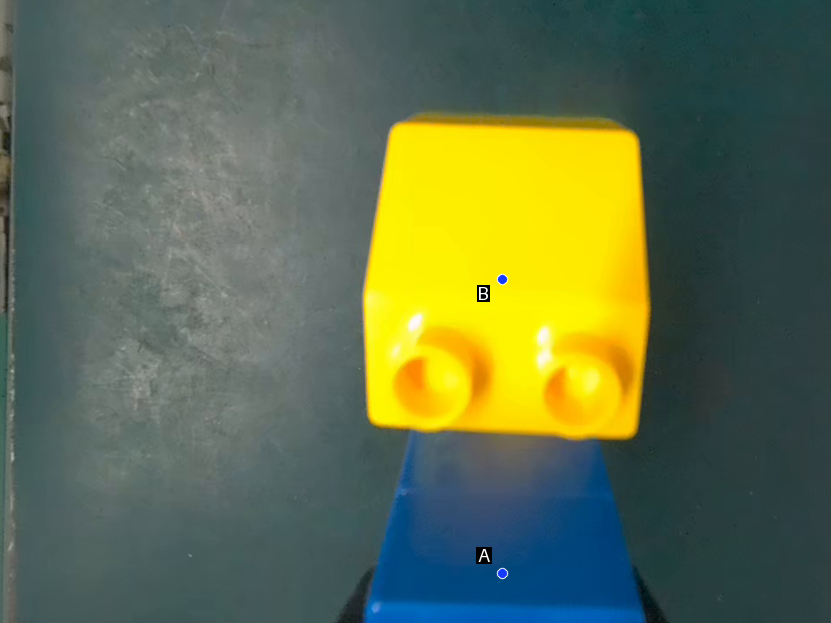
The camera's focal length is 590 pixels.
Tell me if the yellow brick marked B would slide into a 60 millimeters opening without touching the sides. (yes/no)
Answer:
yes
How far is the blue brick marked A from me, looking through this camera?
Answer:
74 millimeters
